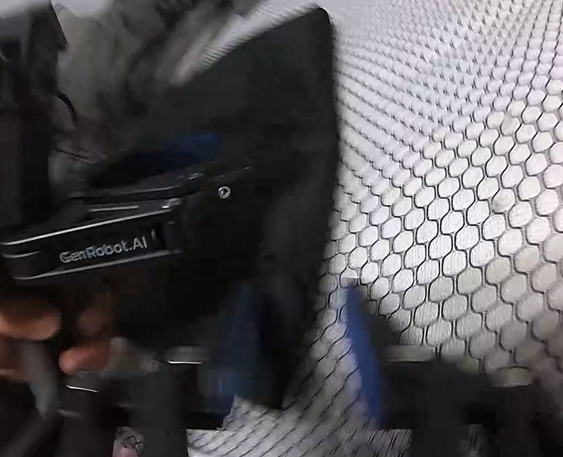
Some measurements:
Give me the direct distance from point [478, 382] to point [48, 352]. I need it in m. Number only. 0.155
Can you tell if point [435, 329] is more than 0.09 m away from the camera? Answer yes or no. Yes.
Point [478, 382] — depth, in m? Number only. 0.066
